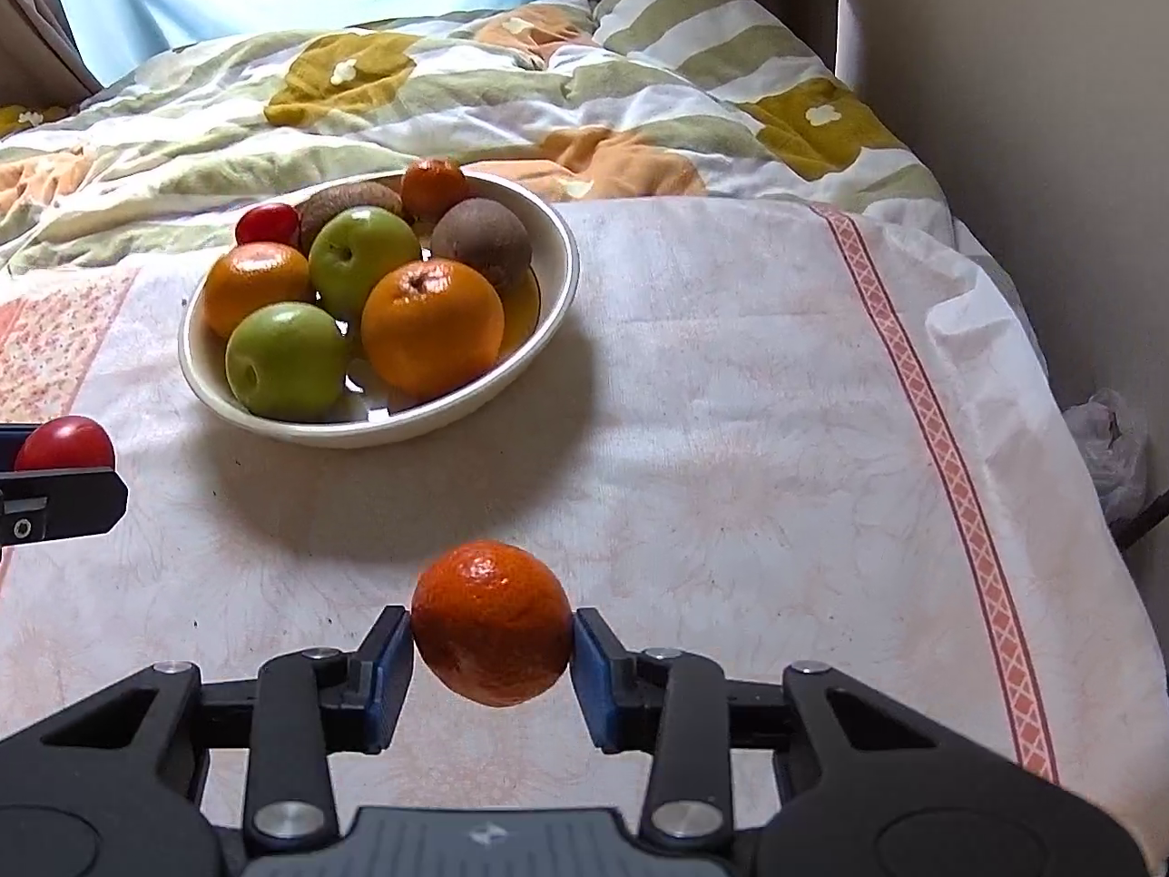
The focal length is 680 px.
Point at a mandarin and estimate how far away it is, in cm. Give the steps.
Location: (492, 623)
Opposite edges: (455, 549), (530, 699)
Apparent size = √((530 - 455)² + (699 - 549)²) = 168 px
True size ≈ 3.5 cm
Distance from the camera = focal length · true size / apparent size = 680 · 3.5 / 168 = 14.2 cm
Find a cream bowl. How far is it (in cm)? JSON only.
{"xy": [558, 269], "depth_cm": 31.6}
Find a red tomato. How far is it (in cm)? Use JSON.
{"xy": [63, 446], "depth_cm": 16.6}
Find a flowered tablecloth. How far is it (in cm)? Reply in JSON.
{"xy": [749, 414], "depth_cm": 28.6}
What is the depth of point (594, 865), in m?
0.052
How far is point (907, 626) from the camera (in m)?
0.219
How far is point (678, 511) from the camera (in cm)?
26.3
